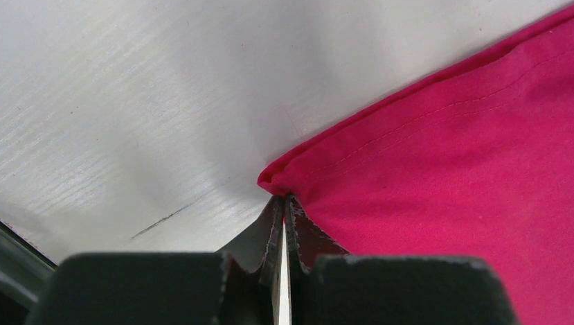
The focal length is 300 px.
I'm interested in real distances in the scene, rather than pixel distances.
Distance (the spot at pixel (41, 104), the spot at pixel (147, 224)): 6.9 cm.
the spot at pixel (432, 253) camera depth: 17.5 cm.
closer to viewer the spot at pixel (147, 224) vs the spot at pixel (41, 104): The spot at pixel (41, 104).
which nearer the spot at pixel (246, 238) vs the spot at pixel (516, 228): The spot at pixel (246, 238).
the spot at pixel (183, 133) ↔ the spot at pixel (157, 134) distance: 1.1 cm.
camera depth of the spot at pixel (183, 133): 13.4 cm.
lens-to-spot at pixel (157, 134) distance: 13.3 cm.
